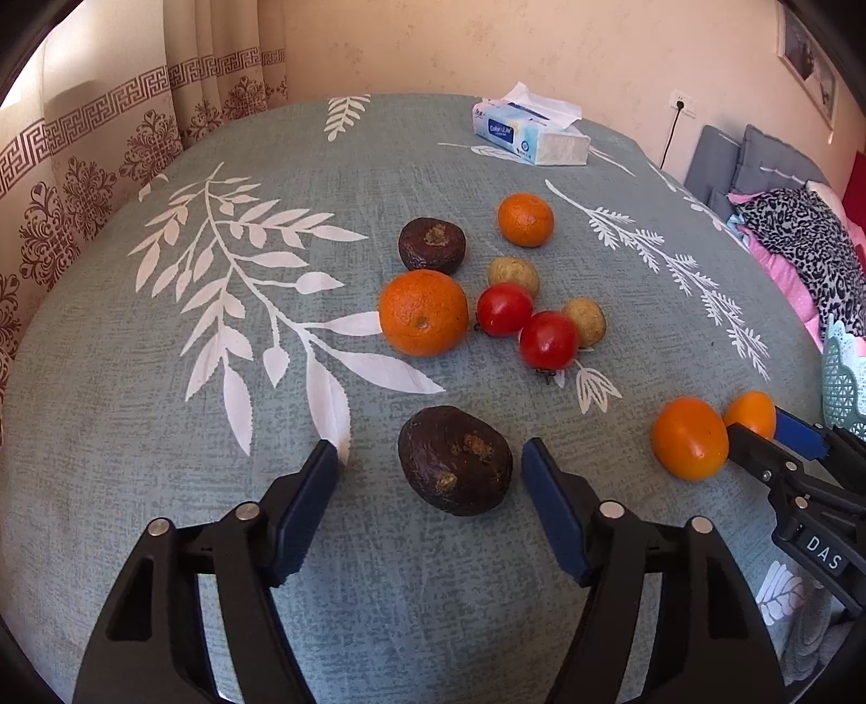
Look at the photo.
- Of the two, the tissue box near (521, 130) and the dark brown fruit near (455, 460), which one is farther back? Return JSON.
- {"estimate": "tissue box"}
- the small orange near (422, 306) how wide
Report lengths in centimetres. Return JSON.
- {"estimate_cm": 3.7}
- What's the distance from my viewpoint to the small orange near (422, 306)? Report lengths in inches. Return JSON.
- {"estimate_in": 5.3}
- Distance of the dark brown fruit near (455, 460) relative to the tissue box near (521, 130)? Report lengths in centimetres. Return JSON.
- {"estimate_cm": 35.1}
